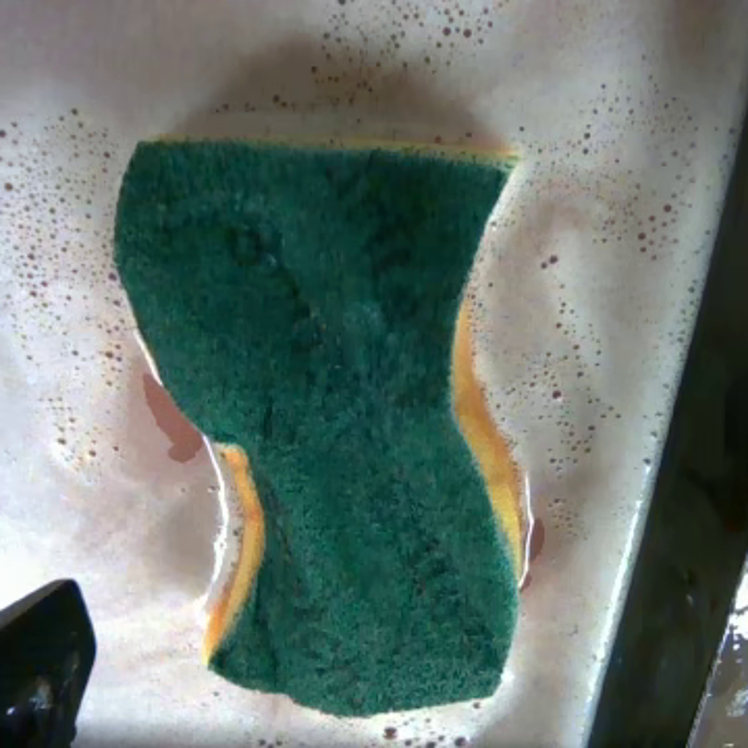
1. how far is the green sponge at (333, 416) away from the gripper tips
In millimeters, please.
40
